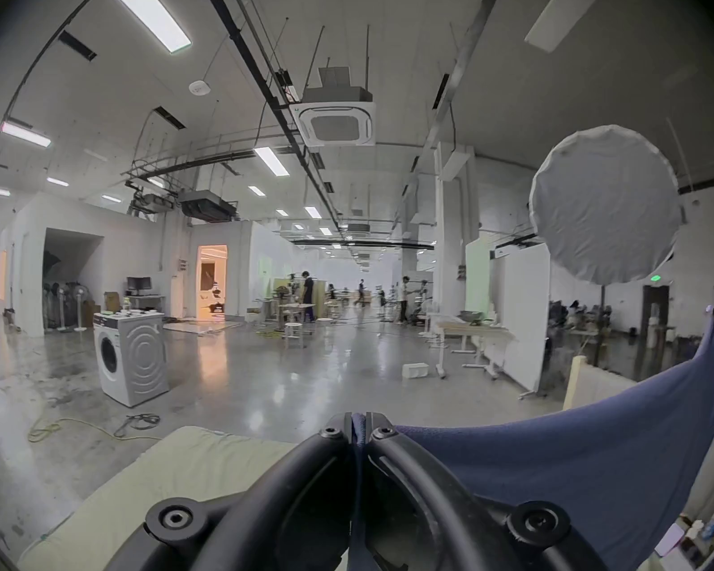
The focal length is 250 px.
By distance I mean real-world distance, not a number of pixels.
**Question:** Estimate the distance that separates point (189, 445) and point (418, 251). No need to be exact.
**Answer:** 24 feet

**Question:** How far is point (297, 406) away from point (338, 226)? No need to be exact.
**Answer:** 20 feet

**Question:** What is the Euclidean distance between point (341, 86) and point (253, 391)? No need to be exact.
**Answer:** 12 feet

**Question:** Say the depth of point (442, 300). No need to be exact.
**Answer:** 19 feet

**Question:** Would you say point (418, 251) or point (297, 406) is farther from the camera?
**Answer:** Point (418, 251)

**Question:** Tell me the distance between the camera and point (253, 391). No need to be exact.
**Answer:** 8 feet

